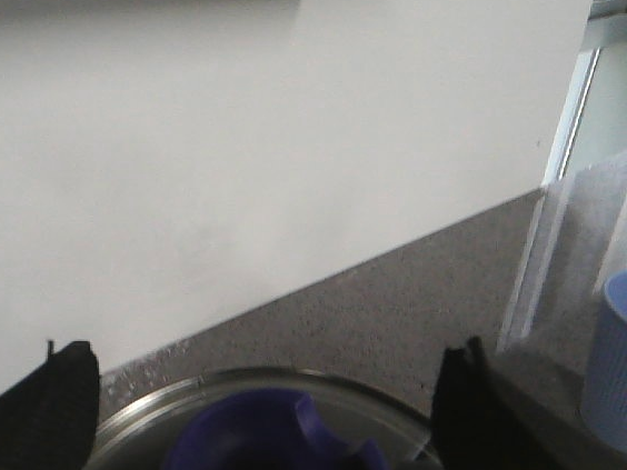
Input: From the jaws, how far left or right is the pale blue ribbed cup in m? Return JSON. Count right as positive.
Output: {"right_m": 0.243}
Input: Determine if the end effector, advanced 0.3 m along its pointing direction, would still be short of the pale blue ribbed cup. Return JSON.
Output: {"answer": false}
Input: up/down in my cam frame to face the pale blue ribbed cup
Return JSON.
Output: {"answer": "down"}
